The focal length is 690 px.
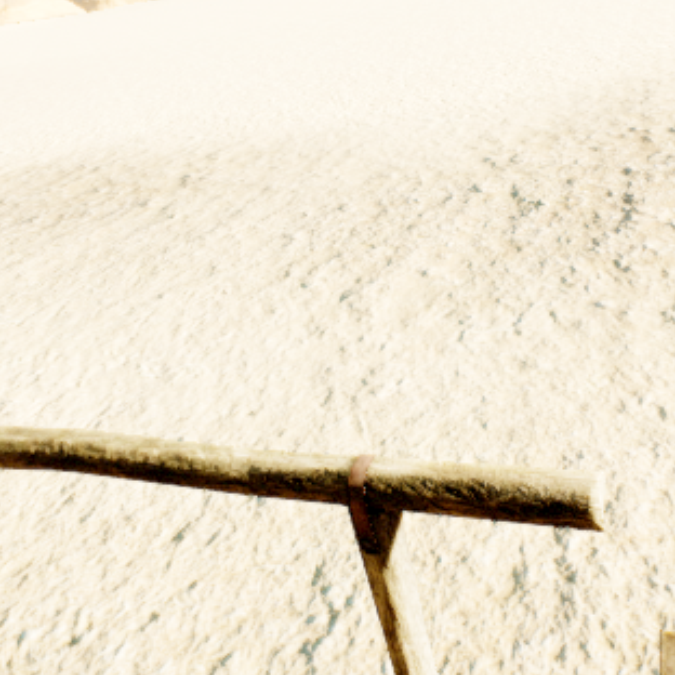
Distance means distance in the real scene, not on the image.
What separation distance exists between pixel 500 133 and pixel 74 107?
37.2 ft

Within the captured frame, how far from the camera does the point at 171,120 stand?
1210 centimetres

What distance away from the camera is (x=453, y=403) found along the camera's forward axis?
11.5ft

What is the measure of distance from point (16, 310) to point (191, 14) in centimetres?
5080

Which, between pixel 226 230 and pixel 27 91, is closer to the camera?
pixel 226 230

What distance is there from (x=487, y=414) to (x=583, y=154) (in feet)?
13.0

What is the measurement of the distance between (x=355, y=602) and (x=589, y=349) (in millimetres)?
1746

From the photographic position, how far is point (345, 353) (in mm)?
4152

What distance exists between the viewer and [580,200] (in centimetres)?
530

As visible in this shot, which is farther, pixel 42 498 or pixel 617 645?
pixel 42 498

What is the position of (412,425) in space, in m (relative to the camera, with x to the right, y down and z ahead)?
(0.38, 0.40, 3.43)

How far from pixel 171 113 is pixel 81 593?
11.0 m

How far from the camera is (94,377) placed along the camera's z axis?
4.64 meters

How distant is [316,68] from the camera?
14691 mm

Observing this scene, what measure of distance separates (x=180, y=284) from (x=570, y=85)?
626cm

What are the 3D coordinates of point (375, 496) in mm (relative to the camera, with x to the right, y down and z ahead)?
(99, 344, 1652)

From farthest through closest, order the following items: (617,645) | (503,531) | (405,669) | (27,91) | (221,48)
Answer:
(221,48), (27,91), (503,531), (617,645), (405,669)

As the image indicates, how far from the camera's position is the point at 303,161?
8079 millimetres

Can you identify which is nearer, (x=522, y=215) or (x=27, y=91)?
(x=522, y=215)

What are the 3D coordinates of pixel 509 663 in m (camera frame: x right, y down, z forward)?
(0.56, 1.00, 2.31)

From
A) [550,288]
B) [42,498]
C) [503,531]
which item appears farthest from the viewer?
[550,288]

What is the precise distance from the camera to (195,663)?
2.68 metres

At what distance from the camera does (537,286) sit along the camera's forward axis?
427 cm
